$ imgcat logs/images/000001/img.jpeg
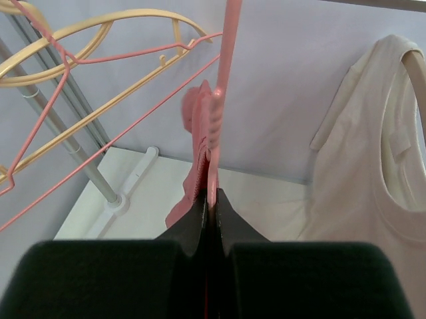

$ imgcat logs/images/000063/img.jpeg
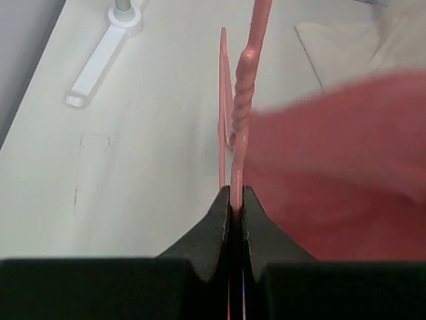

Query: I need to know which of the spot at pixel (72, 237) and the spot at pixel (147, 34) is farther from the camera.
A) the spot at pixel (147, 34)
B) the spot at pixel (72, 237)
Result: A
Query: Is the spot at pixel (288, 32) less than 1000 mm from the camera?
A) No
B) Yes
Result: B
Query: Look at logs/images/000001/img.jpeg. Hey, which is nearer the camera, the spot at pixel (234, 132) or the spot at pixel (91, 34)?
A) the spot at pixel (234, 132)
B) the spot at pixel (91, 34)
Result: B
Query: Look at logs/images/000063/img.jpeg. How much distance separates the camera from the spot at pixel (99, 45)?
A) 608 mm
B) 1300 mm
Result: A
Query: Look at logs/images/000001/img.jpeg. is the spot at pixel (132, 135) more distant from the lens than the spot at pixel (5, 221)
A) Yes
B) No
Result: A
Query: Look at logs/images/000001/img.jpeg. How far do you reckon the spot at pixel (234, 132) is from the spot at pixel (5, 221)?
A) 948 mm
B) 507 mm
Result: B
